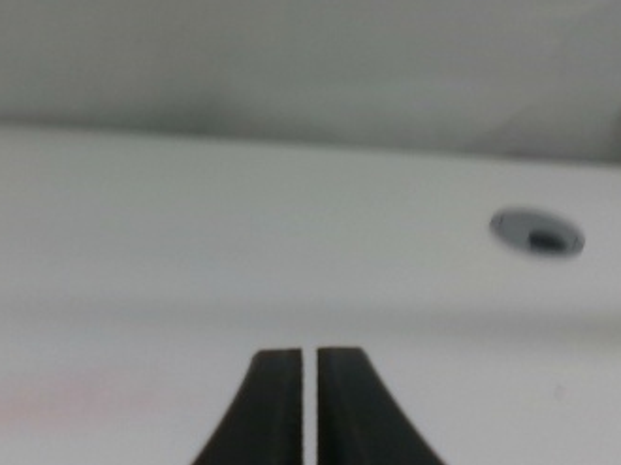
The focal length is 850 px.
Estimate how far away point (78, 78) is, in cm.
58.8
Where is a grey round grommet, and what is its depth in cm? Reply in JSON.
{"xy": [541, 234], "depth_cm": 53.3}
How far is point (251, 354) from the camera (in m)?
0.398
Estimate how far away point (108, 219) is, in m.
0.490
